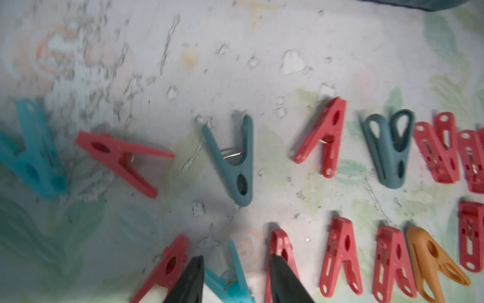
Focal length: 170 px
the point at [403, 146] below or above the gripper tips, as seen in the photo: above
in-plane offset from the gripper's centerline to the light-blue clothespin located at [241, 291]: 0.3 cm to the right and 4.1 cm down
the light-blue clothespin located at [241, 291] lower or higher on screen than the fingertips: lower
